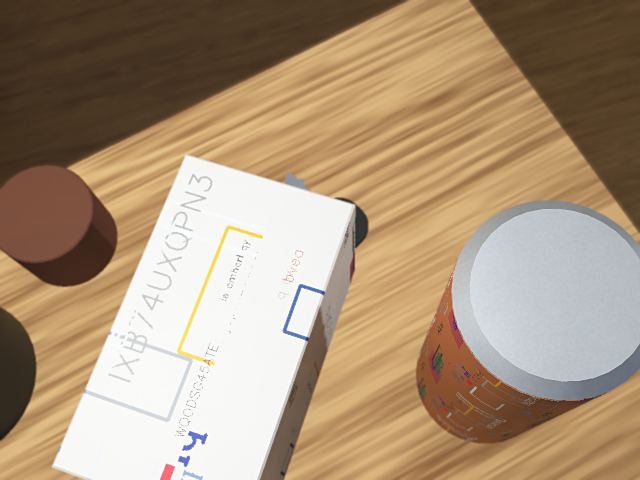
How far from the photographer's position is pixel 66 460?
0.244 meters

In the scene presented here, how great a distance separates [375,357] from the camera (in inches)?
12.93

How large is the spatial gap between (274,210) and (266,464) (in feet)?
0.275

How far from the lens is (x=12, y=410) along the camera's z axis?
0.316 metres

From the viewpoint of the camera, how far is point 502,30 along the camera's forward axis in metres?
1.680

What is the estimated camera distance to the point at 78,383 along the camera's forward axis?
0.330 metres

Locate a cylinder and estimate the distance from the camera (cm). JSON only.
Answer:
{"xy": [55, 226], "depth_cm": 31.5}

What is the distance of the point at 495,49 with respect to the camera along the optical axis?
14.75 inches

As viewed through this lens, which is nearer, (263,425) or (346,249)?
(263,425)

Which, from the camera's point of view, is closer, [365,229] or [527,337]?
[527,337]

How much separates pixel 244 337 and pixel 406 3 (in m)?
0.208

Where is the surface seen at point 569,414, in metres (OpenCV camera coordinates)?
(0.101, 0.071, 0.318)

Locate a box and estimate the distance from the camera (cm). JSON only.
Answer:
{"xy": [217, 334], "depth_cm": 25.5}

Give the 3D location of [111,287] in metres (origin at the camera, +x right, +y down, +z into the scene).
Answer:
(-0.091, 0.021, 0.343)

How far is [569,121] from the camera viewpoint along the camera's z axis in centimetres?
160.3

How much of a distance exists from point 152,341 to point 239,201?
0.056m

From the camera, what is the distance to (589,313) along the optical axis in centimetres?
19.5

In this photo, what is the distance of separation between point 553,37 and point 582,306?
159.9 centimetres

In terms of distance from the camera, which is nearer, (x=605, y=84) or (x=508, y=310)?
(x=508, y=310)
